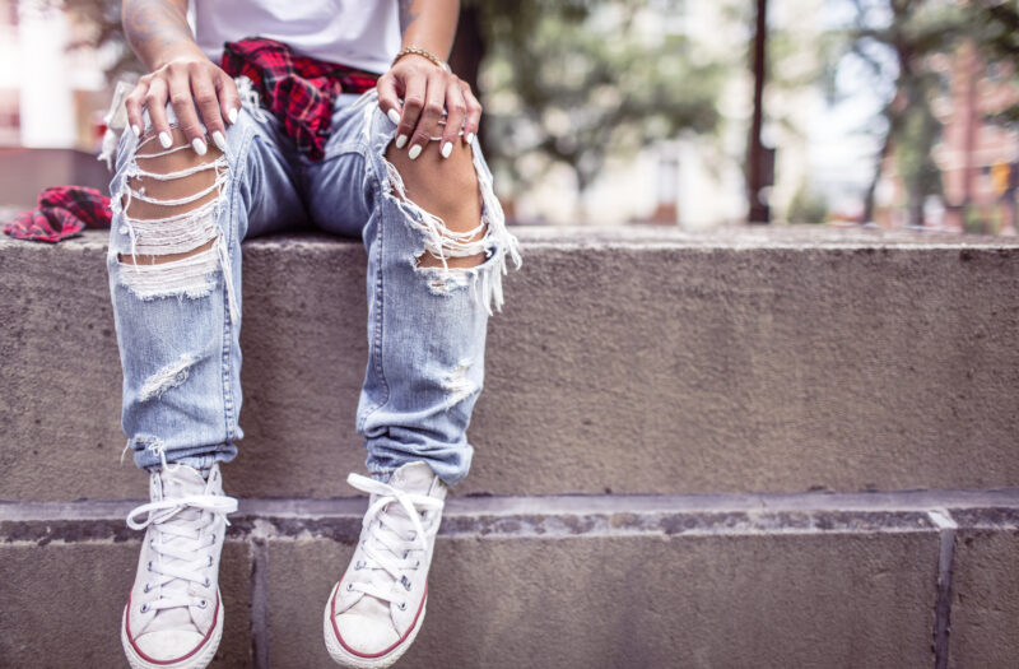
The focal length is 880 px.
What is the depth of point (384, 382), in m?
0.96
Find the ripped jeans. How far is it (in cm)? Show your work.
Pixel: (210, 297)
Opposite edges: (111, 251), (485, 320)
Apparent span = √((485 - 111)² + (320 - 251)²) = 380 px
Actual span ≈ 40.2 cm
Depth = focal length · actual span / apparent span = 880 · 40.2 / 380 = 93.1 cm
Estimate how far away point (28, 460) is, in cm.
106.6
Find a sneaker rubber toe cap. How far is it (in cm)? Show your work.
Pixel: (168, 645)
Opposite edges: (135, 646), (204, 640)
Apparent span = √((204 - 135)² + (646 - 640)²) = 69 px
Actual span ≈ 6.7 cm
Depth = focal length · actual span / apparent span = 880 · 6.7 / 69 = 85.4 cm
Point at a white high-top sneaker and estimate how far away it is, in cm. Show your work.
Pixel: (386, 571)
Opposite edges: (358, 668), (419, 461)
Apparent span = √((419 - 358)² + (668 - 461)²) = 216 px
Actual span ≈ 22.5 cm
Depth = focal length · actual span / apparent span = 880 · 22.5 / 216 = 91.7 cm
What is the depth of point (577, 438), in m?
1.12
